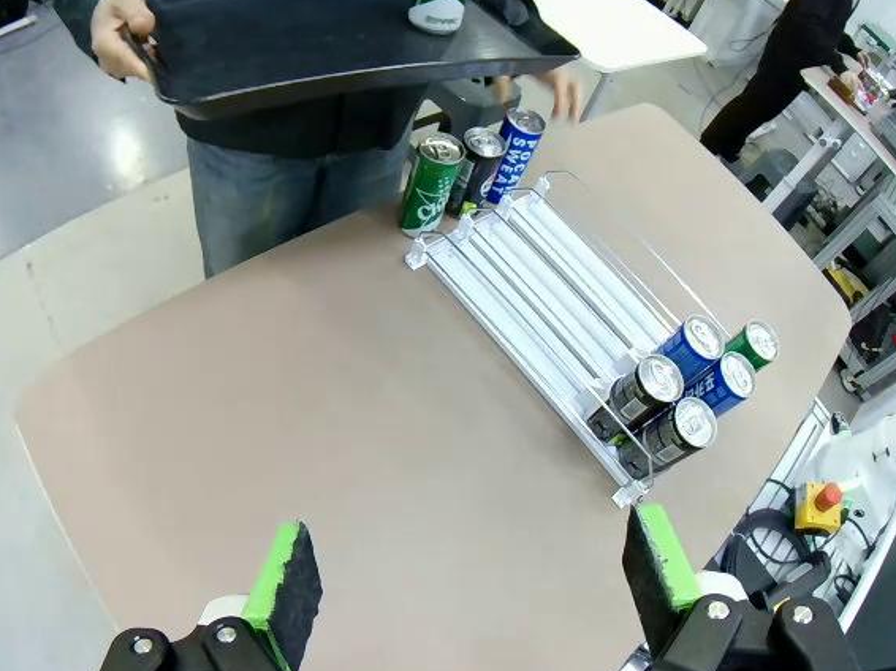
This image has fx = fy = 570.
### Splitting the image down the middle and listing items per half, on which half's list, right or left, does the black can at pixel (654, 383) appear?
right

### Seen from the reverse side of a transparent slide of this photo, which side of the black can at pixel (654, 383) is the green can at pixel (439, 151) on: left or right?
right

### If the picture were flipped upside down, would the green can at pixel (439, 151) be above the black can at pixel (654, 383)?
no

